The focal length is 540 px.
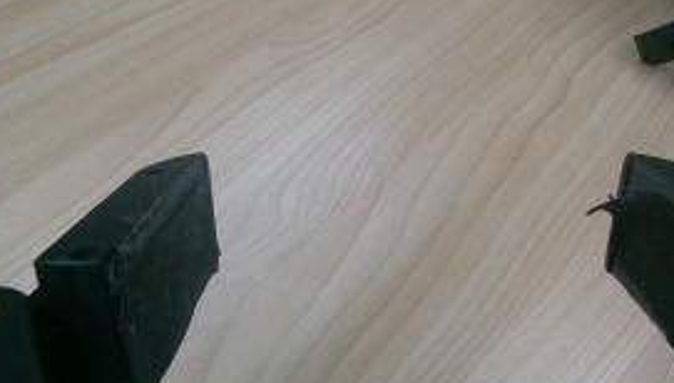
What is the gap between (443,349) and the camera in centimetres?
21.0

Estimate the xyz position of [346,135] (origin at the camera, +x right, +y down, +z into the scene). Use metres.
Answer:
(0.005, -0.027, 0.260)

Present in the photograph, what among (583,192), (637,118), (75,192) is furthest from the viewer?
(637,118)

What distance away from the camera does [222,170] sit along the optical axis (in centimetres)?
24.4

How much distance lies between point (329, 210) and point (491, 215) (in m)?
0.074

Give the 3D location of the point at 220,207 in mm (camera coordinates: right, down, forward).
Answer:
(-49, 7, 235)

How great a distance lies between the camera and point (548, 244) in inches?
9.35

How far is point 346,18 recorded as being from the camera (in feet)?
0.992

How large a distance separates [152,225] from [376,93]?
207 mm

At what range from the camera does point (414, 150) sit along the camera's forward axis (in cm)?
25.8

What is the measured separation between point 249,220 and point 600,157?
177 mm

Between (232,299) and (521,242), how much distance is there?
127 millimetres

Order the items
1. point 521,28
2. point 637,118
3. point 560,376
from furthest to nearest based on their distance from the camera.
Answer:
point 521,28
point 637,118
point 560,376

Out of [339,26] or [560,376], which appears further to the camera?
[339,26]

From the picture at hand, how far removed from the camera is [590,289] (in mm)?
228

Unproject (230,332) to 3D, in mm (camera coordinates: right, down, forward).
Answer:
(-40, 53, 207)

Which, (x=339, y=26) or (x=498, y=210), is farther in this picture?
(x=339, y=26)

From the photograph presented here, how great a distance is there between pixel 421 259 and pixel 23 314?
176 mm

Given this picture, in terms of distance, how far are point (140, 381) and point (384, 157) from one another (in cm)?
18.9

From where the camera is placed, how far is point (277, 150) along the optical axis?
0.827 ft

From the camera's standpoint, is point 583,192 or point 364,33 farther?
point 364,33

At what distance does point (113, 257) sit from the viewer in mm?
72

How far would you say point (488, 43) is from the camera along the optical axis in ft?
0.993
